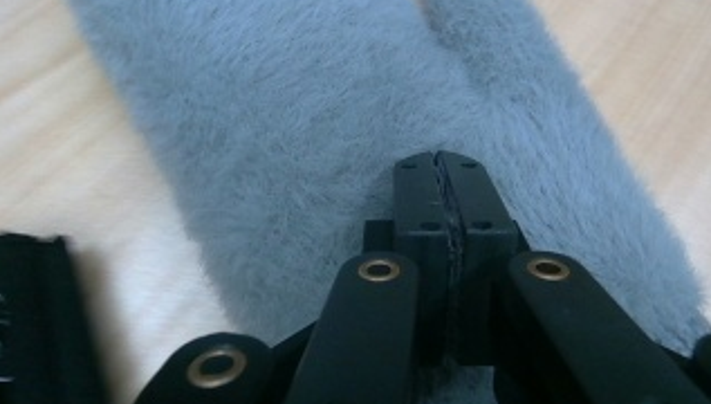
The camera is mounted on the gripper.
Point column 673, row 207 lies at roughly twelve centimetres from the camera.
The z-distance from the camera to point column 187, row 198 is twelve centimetres.
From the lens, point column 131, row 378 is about eleven centimetres away.
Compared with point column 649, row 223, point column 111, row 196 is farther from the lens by two centimetres.
